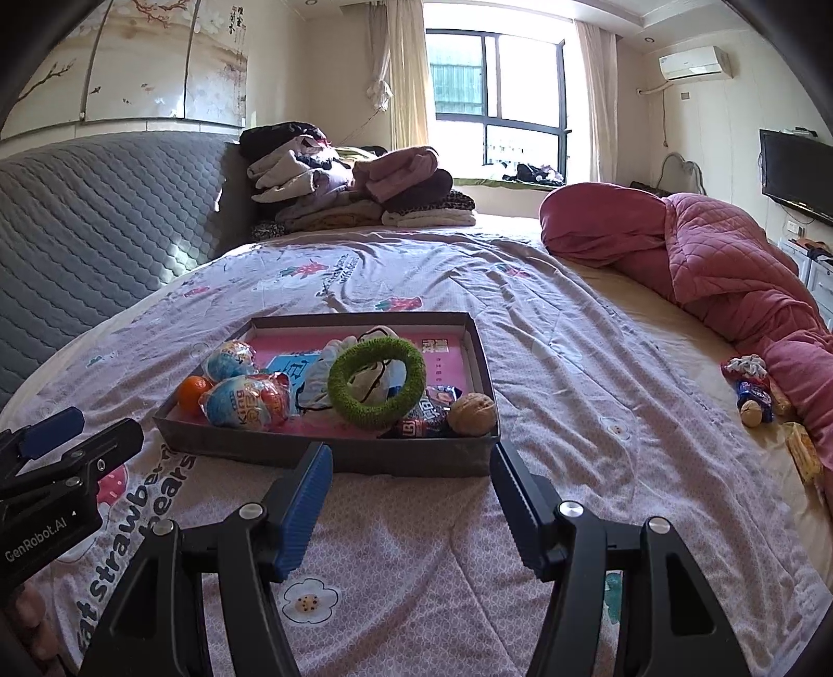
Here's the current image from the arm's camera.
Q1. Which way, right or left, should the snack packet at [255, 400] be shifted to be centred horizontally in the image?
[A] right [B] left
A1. [A]

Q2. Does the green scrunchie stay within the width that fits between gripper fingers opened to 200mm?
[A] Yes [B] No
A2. [A]

